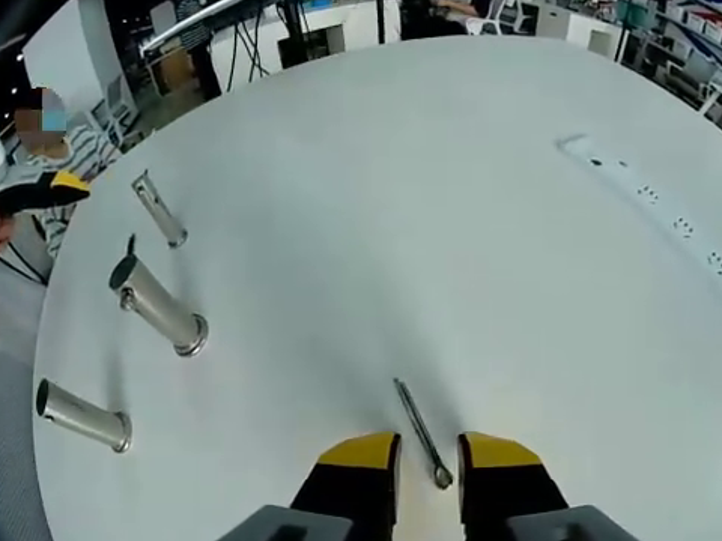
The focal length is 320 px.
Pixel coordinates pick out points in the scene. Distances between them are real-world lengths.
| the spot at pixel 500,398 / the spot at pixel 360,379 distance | 6 cm |
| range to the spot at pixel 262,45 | 150 cm |
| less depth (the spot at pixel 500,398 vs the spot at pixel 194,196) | the spot at pixel 500,398 |
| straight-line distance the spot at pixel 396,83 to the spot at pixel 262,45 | 173 cm |
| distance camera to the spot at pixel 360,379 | 14 cm |
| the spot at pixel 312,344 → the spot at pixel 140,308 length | 9 cm |
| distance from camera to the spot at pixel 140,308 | 11 cm |
